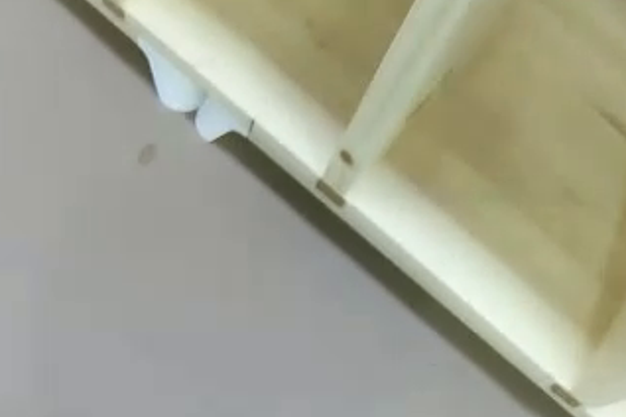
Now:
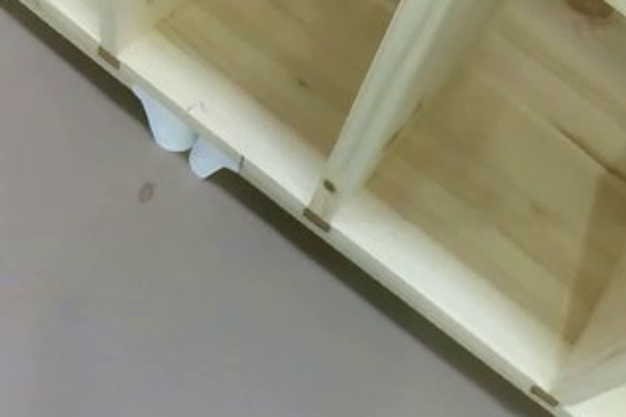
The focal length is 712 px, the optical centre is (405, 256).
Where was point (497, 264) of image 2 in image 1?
[522, 250]
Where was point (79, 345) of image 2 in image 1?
[67, 316]
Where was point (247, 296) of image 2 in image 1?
[250, 270]
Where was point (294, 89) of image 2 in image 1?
[312, 49]
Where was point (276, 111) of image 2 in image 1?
[292, 71]
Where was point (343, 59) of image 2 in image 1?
[367, 20]
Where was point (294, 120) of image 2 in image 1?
[310, 83]
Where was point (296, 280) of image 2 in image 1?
[304, 255]
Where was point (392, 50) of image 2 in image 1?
[428, 8]
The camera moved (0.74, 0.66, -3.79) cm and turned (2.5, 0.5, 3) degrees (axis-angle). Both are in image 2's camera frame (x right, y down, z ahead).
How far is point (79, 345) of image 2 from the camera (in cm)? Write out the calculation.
Same point in image 1: (67, 316)
Lens distortion: too large to triangulate
Estimated depth ≈ 43.6 cm
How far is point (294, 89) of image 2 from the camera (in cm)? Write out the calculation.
Same point in image 1: (312, 49)
Lens distortion: too large to triangulate
Estimated depth ≈ 48.5 cm
